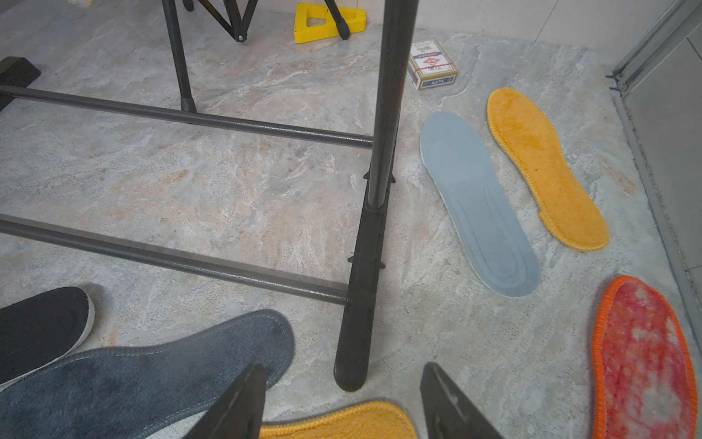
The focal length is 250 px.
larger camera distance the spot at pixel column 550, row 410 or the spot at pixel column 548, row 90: the spot at pixel column 548, row 90
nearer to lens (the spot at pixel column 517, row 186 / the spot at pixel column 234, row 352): the spot at pixel column 234, row 352
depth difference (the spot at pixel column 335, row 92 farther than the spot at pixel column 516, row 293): 13.8 cm
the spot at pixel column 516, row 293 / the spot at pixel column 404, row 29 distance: 23.9 cm
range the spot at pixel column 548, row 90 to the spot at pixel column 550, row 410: 41.6 cm
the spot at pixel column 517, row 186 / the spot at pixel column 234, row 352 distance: 35.8 cm
